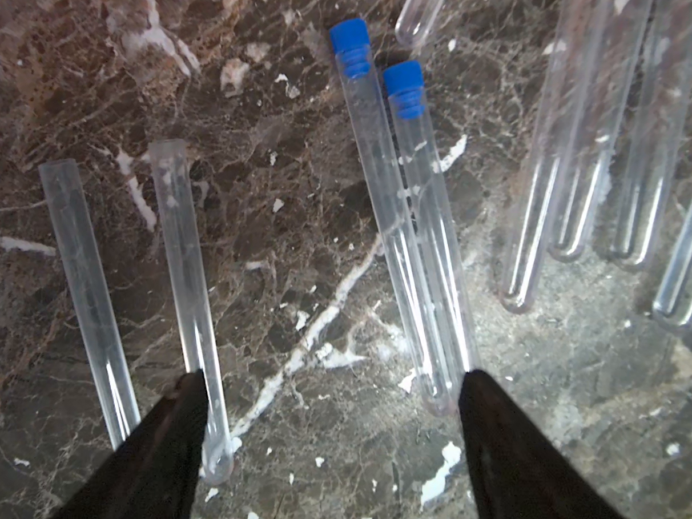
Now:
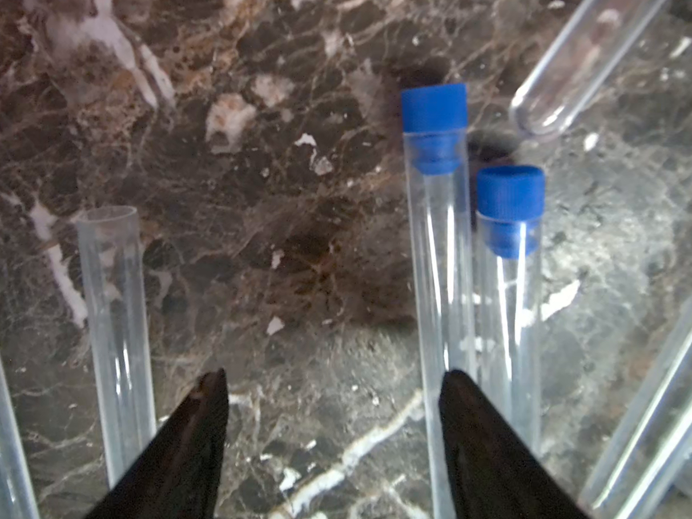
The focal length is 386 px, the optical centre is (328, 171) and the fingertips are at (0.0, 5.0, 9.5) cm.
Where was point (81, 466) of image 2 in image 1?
[158, 338]
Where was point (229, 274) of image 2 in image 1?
[244, 175]
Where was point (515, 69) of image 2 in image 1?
[397, 11]
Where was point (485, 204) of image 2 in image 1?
[389, 87]
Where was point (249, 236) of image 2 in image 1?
[254, 146]
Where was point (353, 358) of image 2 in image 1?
[332, 218]
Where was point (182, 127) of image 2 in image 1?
[206, 84]
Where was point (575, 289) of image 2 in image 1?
[465, 141]
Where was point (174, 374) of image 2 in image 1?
[216, 253]
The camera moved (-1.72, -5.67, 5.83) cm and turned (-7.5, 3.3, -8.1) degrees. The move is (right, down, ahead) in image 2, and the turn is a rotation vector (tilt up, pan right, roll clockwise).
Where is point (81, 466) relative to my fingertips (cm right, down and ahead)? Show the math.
Same point in image 1: (158, 338)
Lens distortion: small
With the camera's turn undone = (158, 338) rotated by (7.5, -3.3, 8.1) degrees = (120, 259)
Disparity in y = 259 - 466 = -207 px
Pixels from centre = 259 - 171 = 88 px
Depth = (focal length * move down - pixels from centre * move ahead) / disparity = (386 * (-5.67) - 88 * 5.83) / (-207) = (-2188.62 - 513.04) / (-207) = -2701.66 / (-207) = 13.1 cm
Right of the camera ≈ -8.4 cm
Down from the camera ≈ 9.5 cm
From the fingertips = (right, down, depth) - fingertips = (-8.4, 9.5, 13.1) - (0.0, 5.0, 9.5) = (-8.4, 4.5, 3.6) cm
Between the fingers? no
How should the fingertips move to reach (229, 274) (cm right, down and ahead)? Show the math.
Same point in image 1: (244, 175)
Lens distortion: small
With the camera's turn undone = (244, 175) rotated by (7.5, -3.3, 8.1) degrees = (223, 110)
Disparity in y = 110 - 274 = -164 px
Pixels from centre = 110 - 171 = -61 px
Depth = (focal length * move down - pixels from centre * move ahead) / disparity = (386 * (-5.67) - (-61) * 5.83) / (-164) = (-2188.62 - (-355.63)) / (-164) = -1832.99 / (-164) = 11.2 cm
Right of the camera ≈ -2.9 cm
Down from the camera ≈ 2.8 cm
From the fingertips = (right, down, depth) - fingertips = (-2.9, 2.8, 11.2) - (0.0, 5.0, 9.5) = (-2.9, -2.2, 1.7) cm
Between the fingers? no
